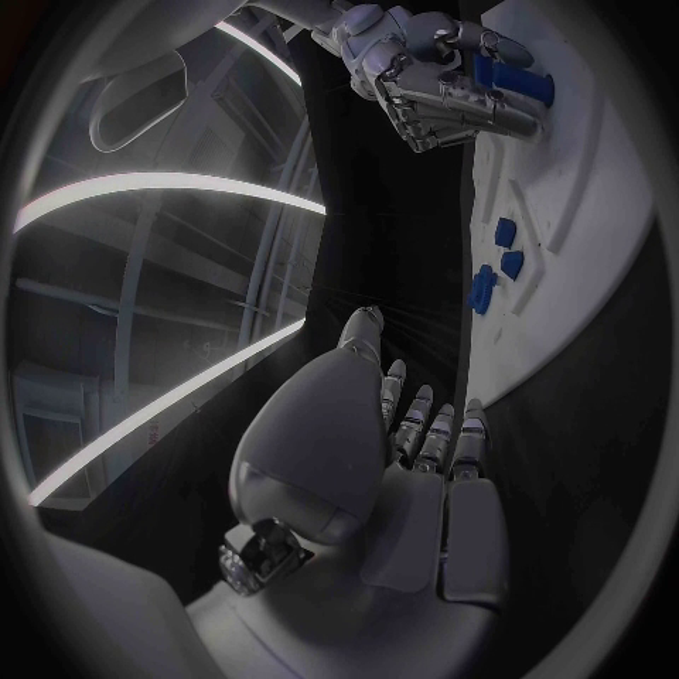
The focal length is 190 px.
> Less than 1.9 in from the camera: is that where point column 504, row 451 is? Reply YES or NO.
NO
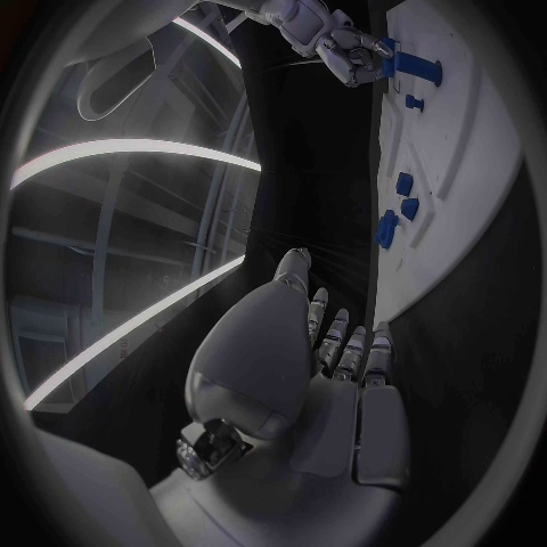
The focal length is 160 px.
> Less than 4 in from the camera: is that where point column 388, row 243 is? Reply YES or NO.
NO
